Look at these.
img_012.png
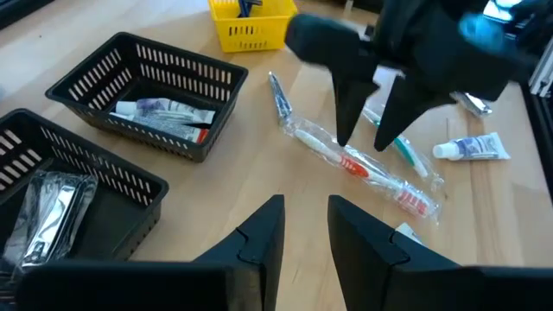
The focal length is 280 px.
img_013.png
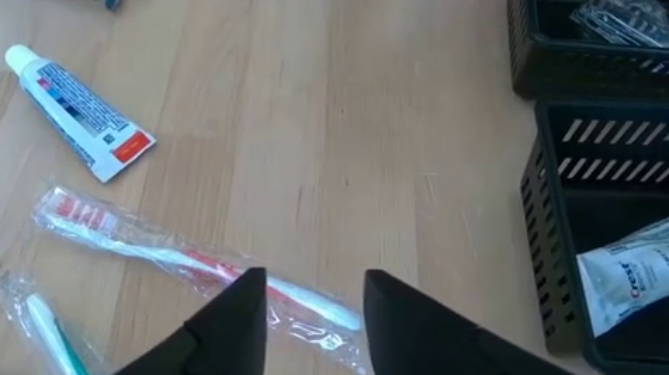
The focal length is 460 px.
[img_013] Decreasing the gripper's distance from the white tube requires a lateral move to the left.
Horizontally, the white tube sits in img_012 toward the right.
